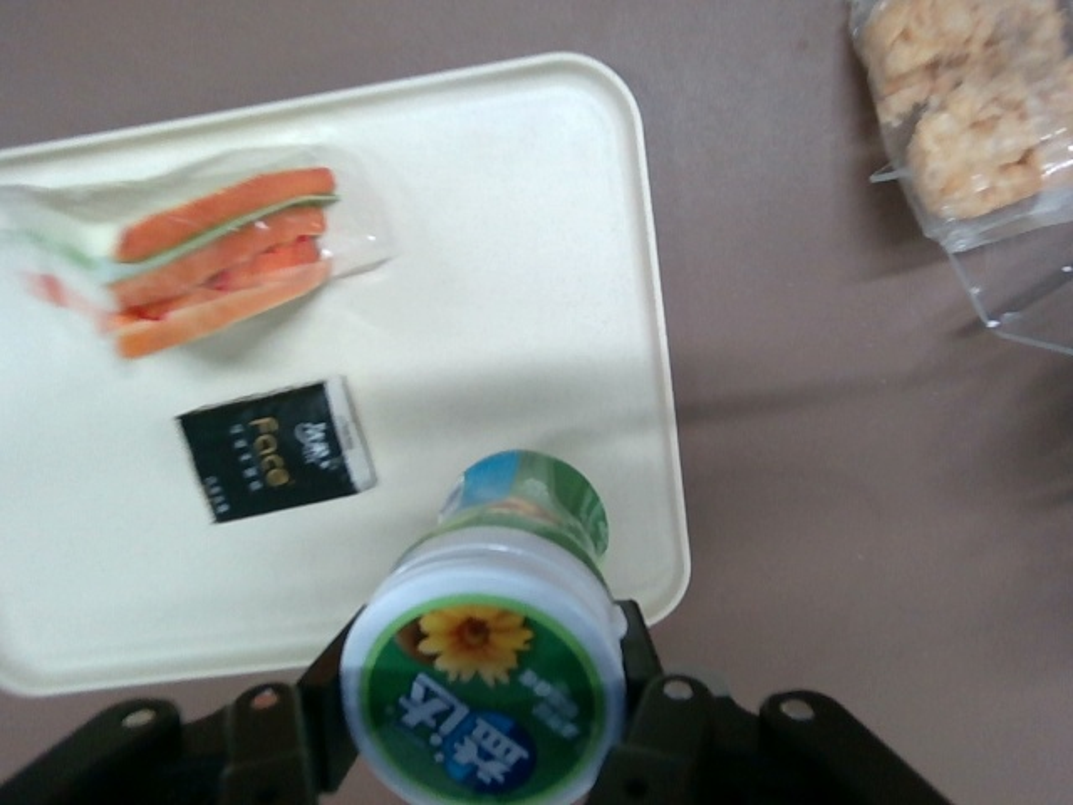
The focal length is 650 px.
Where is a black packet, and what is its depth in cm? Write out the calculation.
Pixel: (285, 448)
Edges: (196, 469), (360, 432)
Size in pixels = √((360 − 196)² + (469 − 432)²) = 168 px
True size ≈ 7.3 cm
Depth = focal length × true size / size in pixels = 650 × 7.3 / 168 = 28.2 cm
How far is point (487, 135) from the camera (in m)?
0.280
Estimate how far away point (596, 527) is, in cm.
18.2
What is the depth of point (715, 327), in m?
0.297
